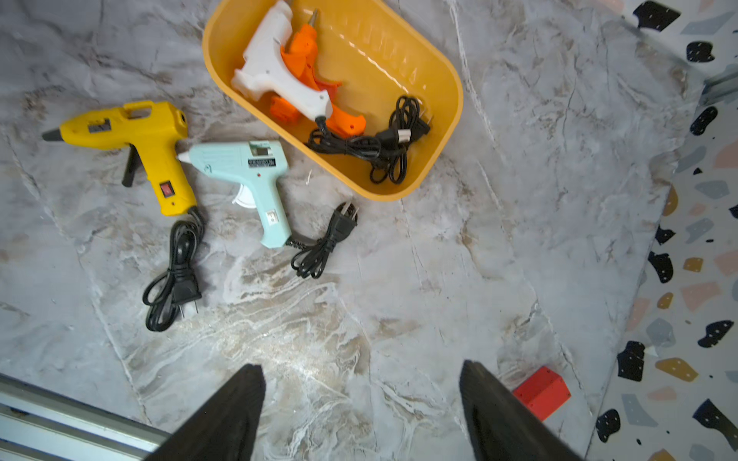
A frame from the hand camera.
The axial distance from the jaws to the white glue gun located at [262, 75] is 23 centimeters.
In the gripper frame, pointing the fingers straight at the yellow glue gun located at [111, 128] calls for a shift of 25 centimeters to the left and 6 centimeters up.
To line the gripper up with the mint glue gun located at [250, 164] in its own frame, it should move 12 centimeters to the left and 2 centimeters up.
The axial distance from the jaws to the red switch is 14 centimeters.
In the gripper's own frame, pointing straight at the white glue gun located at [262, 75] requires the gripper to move up.
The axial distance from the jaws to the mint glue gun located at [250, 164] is 21 centimeters.
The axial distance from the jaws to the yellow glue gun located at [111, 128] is 21 centimeters.
